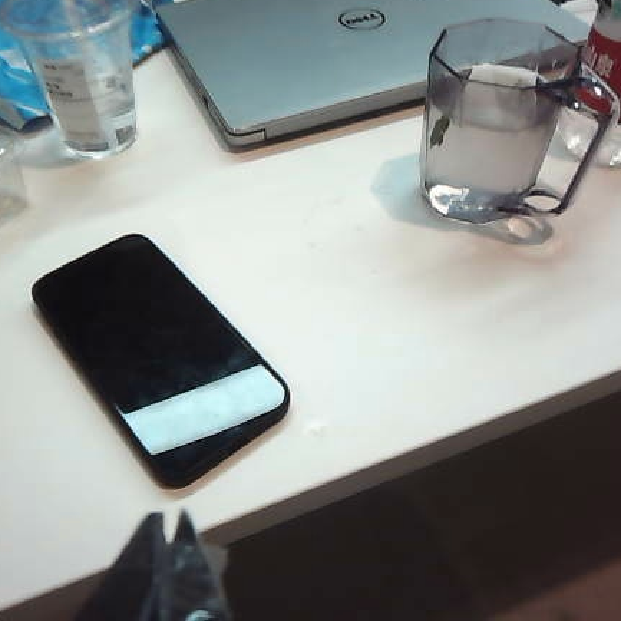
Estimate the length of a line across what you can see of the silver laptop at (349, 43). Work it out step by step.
Real size ≈ 32.8 cm
Edges: (187, 79), (546, 1)
Apparent size = √((546 − 187)² + (79 − 1)²) = 367 px
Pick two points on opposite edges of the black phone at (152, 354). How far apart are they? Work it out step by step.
Real size ≈ 8.1 cm
Edges: (98, 394), (215, 308)
Apparent size = √((215 − 98)² + (394 − 308)²) = 145 px
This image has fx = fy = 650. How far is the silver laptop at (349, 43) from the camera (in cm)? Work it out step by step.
Depth = focal length × real size / apparent size = 650 × 32.8 / 367 = 58.1 cm
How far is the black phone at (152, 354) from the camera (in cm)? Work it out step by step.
Depth = focal length × real size / apparent size = 650 × 8.1 / 145 = 36.3 cm
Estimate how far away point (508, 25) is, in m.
0.39
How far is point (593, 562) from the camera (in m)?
0.99
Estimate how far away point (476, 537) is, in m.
1.03
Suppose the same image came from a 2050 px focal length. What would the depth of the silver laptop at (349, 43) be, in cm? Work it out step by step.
Depth = focal length × real size / apparent size = 2050 × 32.8 / 367 = 183.2 cm
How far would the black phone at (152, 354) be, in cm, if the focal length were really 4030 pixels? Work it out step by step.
Depth = focal length × real size / apparent size = 4030 × 8.1 / 145 = 225.1 cm
